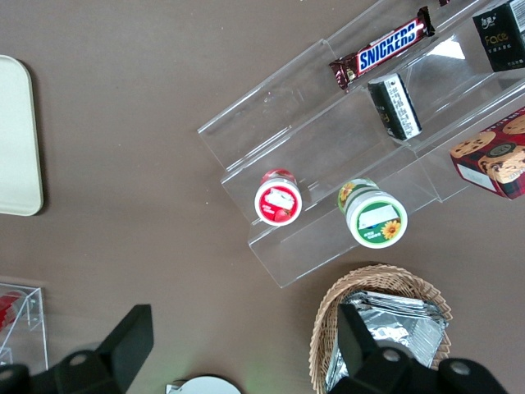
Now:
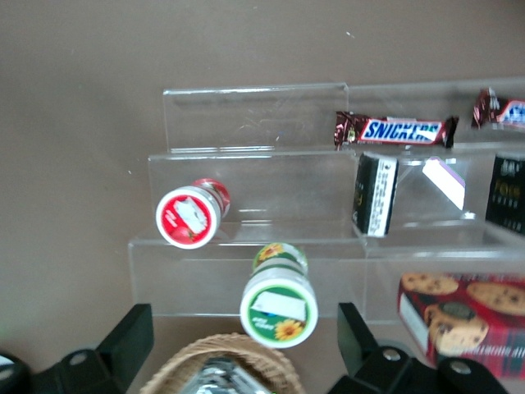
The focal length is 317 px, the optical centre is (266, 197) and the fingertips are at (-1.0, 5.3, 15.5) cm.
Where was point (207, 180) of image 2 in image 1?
[270, 172]
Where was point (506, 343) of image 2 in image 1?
out of view
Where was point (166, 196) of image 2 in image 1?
[256, 196]
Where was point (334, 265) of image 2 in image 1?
[396, 176]
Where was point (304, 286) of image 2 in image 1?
[384, 195]
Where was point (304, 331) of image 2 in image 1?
[402, 223]
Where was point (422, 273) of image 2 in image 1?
[464, 141]
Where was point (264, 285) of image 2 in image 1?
[358, 210]
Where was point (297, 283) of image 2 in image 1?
[378, 196]
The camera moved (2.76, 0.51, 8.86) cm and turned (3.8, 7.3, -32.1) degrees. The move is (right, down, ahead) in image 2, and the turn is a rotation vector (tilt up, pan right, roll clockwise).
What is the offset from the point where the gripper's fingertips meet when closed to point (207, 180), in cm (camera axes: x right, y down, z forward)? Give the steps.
Same point in image 1: (270, 172)
Lens distortion: small
Without the rotation = (270, 172) rotated by (-3.8, -7.3, 32.1) degrees = (239, 187)
Shift in x = 239 - 207 = 32 px
Pixels from centre = 239 - 266 = -27 px
Depth = (focal length * move right - pixels from centre * move ahead) / shift = (317 * 2.76 - (-27) * 8.86) / 32 = (874.92 - (-239.22)) / 32 = 1114.14 / 32 = 34.8 cm
Right of the camera = (x - centre x) * depth / focal length = (207 - 266) * 34.8 / 317 = -6.5 cm
Down from the camera = (y - centre y) * depth / focal length = (180 - 197) * 34.8 / 317 = -1.9 cm
Offset = (right, down, depth) - fingertips = (-6.5, -1.9, 34.8) - (-1.0, 5.3, 15.5) = (-5.5, -7.2, 19.3) cm
Between the fingers? no
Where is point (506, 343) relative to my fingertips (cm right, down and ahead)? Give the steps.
Same point in image 1: out of view, so can't triangulate
Estimated depth ≈ 21.2 cm
Right of the camera ≈ 16.3 cm
Down from the camera ≈ 9.9 cm
Offset = (right, down, depth) - fingertips = (16.3, 9.9, 21.2) - (-1.0, 5.3, 15.5) = (17.3, 4.6, 5.7) cm
Between the fingers? no
